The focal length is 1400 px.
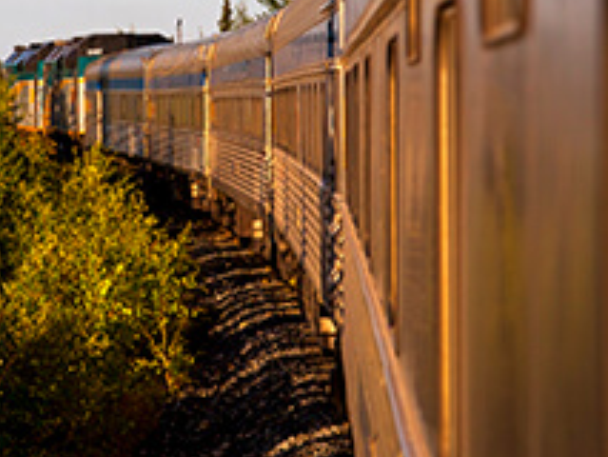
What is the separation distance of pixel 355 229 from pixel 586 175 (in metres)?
6.30

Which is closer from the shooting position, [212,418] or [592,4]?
[592,4]

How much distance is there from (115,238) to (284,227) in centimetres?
235

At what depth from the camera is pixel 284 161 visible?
16.1 meters

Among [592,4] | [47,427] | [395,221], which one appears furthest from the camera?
[47,427]

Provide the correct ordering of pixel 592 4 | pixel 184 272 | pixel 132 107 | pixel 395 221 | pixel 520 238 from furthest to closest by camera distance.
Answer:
pixel 132 107
pixel 184 272
pixel 395 221
pixel 520 238
pixel 592 4

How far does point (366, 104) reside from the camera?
6527 mm

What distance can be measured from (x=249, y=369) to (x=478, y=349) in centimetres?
1310

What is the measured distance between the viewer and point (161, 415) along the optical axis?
15.1 metres

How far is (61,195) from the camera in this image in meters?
22.9

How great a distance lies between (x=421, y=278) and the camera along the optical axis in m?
3.39

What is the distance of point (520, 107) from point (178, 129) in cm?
2649

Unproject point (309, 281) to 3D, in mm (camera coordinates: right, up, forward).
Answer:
(46, -493, 13280)

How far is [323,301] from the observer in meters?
11.5

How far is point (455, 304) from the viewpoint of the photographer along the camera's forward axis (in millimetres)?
2608

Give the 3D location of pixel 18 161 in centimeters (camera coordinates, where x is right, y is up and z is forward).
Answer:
(-444, 104, 2150)

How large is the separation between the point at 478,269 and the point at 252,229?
64.7ft

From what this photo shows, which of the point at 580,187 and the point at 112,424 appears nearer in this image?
the point at 580,187

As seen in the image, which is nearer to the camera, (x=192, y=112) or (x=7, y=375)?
(x=7, y=375)

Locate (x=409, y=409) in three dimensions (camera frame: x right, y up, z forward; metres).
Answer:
(0.27, -0.46, 3.66)

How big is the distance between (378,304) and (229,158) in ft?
56.1

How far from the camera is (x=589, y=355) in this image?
141cm

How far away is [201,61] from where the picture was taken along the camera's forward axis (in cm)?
2474
